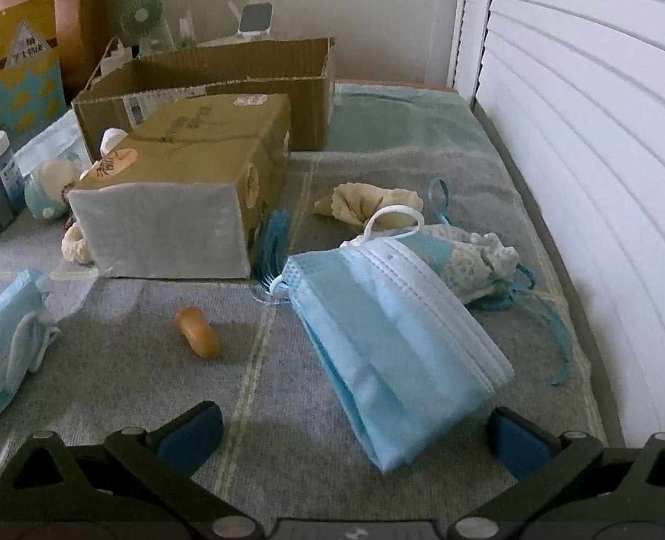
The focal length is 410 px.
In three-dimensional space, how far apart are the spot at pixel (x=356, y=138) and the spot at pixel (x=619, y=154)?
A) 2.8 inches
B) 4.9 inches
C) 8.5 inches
C
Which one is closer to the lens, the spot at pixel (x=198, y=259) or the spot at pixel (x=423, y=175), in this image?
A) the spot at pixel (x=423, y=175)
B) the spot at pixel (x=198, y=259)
B
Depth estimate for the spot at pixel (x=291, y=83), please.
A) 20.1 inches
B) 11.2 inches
B
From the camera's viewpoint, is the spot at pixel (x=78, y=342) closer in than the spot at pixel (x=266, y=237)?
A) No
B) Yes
B
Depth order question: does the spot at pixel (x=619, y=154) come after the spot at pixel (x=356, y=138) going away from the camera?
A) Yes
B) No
B
